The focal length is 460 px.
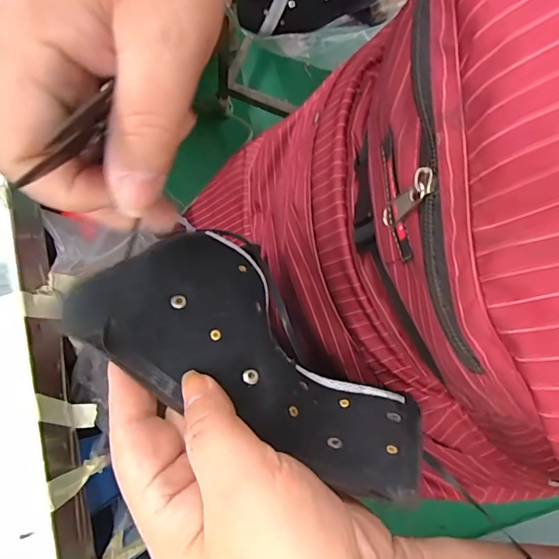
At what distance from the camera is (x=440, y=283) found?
0.151m

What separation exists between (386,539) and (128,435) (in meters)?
0.099

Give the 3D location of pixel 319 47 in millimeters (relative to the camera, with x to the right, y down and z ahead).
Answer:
(46, -267, 531)

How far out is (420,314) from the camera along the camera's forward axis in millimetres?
188

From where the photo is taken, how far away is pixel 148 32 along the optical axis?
13.5 centimetres

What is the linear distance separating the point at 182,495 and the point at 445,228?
0.407 ft

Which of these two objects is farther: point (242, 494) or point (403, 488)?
point (403, 488)

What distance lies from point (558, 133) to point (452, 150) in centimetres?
3.4

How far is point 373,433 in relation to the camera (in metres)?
0.200

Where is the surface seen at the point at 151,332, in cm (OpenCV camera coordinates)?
(-5.3, 2.2, 19.4)

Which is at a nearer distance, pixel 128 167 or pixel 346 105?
pixel 128 167

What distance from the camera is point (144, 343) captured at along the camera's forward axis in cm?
19.0

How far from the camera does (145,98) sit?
138 mm

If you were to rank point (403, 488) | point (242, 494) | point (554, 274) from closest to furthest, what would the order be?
point (554, 274) → point (242, 494) → point (403, 488)

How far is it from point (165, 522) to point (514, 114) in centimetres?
16.1

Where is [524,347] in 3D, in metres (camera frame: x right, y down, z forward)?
(0.066, 0.018, 0.124)

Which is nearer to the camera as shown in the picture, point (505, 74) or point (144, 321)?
point (505, 74)

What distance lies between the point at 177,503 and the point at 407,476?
0.087 metres

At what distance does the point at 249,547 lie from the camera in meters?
0.135

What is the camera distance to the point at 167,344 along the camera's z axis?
0.192 metres

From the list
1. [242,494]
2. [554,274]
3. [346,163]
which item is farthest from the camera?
[346,163]

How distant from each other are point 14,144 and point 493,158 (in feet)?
0.458

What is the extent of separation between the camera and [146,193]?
15.1 centimetres
